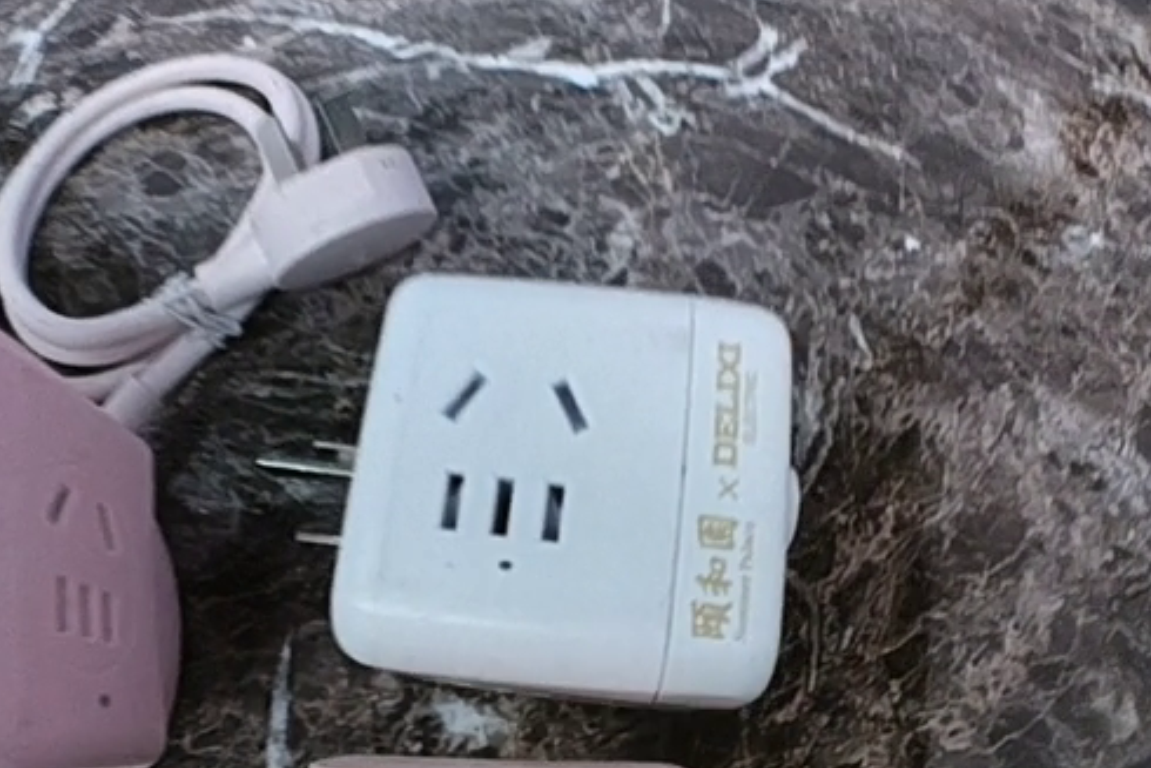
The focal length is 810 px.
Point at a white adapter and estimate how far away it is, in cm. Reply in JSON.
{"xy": [571, 515], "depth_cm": 9.8}
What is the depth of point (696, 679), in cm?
9.3
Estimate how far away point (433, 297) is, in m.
0.110
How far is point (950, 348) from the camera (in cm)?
16.0
